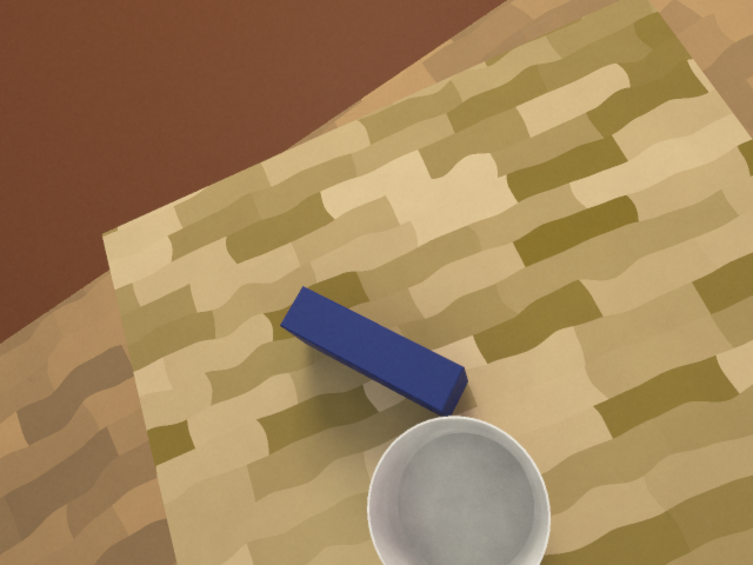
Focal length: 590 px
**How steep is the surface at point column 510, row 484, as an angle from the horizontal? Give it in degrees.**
0

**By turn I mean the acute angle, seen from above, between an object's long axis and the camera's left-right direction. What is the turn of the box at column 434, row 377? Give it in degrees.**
29

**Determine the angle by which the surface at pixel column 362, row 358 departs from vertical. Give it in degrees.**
90

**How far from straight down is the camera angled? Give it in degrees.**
21

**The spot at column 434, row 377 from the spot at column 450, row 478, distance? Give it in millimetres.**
78

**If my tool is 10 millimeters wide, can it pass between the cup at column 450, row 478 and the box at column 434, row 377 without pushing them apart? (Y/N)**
N

